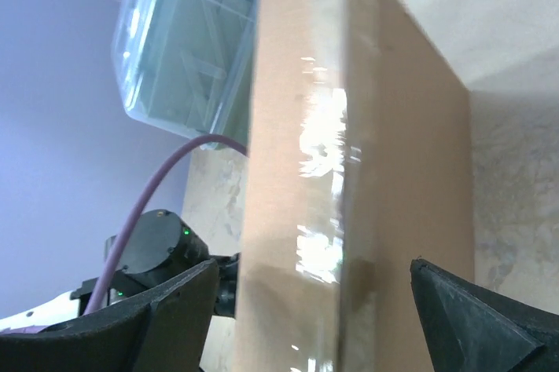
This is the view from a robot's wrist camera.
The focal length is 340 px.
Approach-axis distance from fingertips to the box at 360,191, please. 1.6 cm
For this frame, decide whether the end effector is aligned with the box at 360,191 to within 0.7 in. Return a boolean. False
